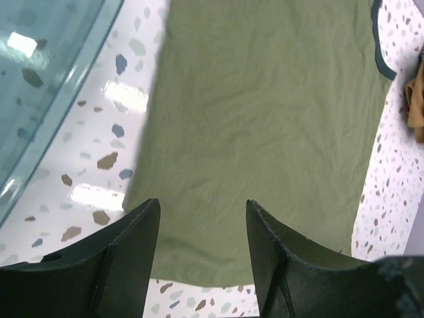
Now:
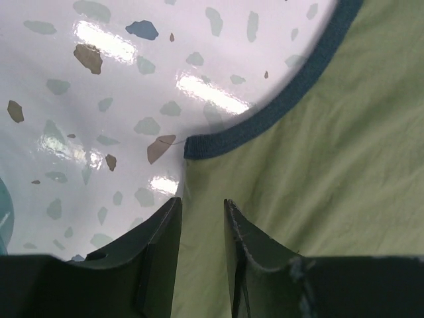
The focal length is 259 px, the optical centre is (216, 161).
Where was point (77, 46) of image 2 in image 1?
out of view
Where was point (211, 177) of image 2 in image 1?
[203, 9]
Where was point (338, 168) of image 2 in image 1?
[274, 19]
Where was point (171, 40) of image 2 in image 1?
out of view
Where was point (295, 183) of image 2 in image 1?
[252, 25]
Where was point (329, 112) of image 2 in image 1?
out of view
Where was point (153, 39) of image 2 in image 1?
out of view
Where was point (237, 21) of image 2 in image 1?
out of view
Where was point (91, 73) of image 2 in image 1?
out of view
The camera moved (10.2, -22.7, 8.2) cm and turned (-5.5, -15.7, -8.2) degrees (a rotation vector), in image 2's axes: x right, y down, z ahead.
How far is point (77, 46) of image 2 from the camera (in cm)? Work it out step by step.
Same point in image 1: out of view, so can't triangulate
Depth ≈ 16.1 cm
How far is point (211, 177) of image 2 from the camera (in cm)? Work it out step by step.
Same point in image 1: (203, 9)
Lens distortion: small
Without the rotation = (203, 9) rotated by (5.5, 15.7, 8.2) degrees = (303, -28)
Disparity in y = -28 − 177 = -205 px
Pixels from centre = -28 − 161 = -189 px
Depth = (focal length × move down − pixels from centre × move ahead) / disparity = (259 × (-22.7) − (-189) × 8.2) / (-205) = (-5879.3 − (-1549.8)) / (-205) = -4329.5 / (-205) = 21.1 cm
